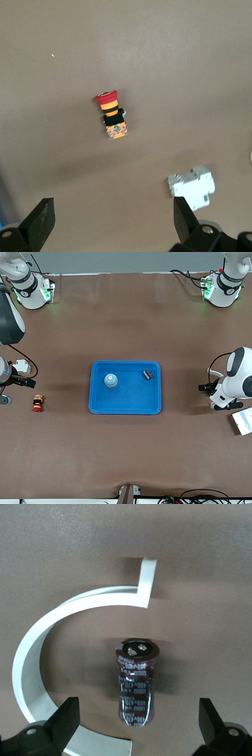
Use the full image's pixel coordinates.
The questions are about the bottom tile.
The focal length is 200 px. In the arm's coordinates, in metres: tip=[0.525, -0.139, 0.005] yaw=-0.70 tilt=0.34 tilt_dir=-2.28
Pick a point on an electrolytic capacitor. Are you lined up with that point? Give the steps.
Electrolytic capacitor: at (136, 682)
Where the gripper would land: (139, 709)
Error right in the picture ≈ 0.000 m
Error up in the picture ≈ 0.038 m
Picture right, in the arm's axes = (cos(yaw), sin(yaw)) = (cos(-0.70), sin(-0.70)) = (0.765, -0.644)
Picture up, in the arm's axes = (-sin(yaw), cos(yaw)) = (0.644, 0.765)
Move = error right * picture right + error up * picture up = 0.000 * (0.765, -0.644) + 0.038 * (0.644, 0.765) = (0.024, 0.029) m
Goal = tip + move = (0.525, -0.139) + (0.024, 0.029) = (0.549, -0.110) m
Distance to move = sqrt(0.024^2 + 0.029^2) = 0.038 m
Lined up (within 0.02 m)? 0.038 >= 0.02, so no
